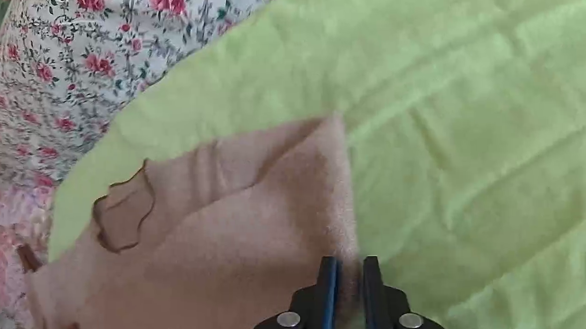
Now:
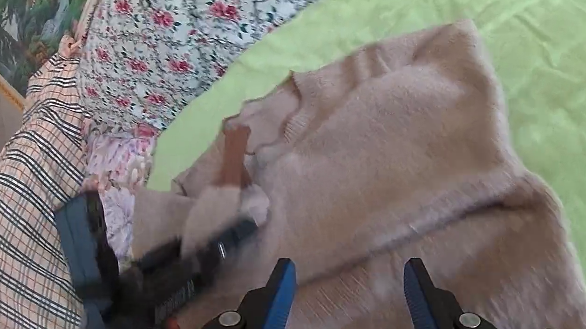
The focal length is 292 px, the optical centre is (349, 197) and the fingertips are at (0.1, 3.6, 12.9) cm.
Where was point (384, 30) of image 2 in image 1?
[240, 116]
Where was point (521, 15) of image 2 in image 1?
[420, 112]
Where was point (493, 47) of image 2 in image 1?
[361, 175]
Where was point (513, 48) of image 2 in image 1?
[391, 181]
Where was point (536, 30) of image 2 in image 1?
[436, 147]
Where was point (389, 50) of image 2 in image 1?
[232, 161]
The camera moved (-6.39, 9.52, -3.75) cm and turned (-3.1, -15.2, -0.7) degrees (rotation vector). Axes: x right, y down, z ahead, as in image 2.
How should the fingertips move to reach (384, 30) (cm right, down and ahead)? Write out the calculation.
In image 1: (240, 116)
Lens distortion: too large to triangulate
Estimated depth ~ 26.7 cm
Right of the camera ~ 3.6 cm
Down from the camera ~ -17.4 cm
From the fingertips = (right, down, depth) - fingertips = (3.6, -17.4, 26.7) - (0.1, 3.6, 12.9) = (3.5, -21.0, 13.8) cm
If I closed now, would that point be between the fingertips? no
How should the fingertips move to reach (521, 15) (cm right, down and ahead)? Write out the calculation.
In image 1: (420, 112)
Lens distortion: too large to triangulate
Estimated depth ~ 17.2 cm
Right of the camera ~ 14.1 cm
Down from the camera ~ -14.9 cm
From the fingertips = (right, down, depth) - fingertips = (14.1, -14.9, 17.2) - (0.1, 3.6, 12.9) = (14.0, -18.5, 4.3) cm
If I closed now, would that point be between the fingertips? no
